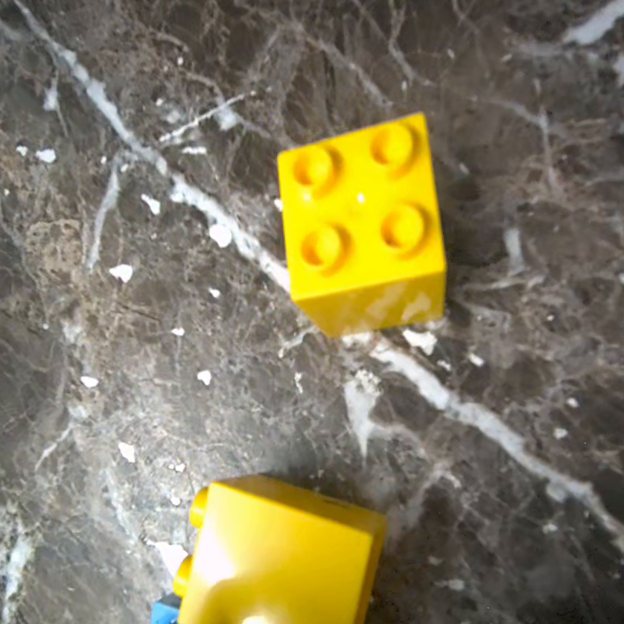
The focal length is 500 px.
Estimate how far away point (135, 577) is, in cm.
15.3
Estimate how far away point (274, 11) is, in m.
0.16
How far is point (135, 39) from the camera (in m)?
0.17
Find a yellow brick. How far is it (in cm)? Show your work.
Location: (280, 570)
Endpoints: (195, 552), (366, 607)
Apparent size = sqrt((366 - 195)^2 + (607 - 552)^2) = 180 px
Physical size ≈ 4.0 cm
Distance = focal length * physical size / apparent size = 500 * 4.0 / 180 = 11.1 cm
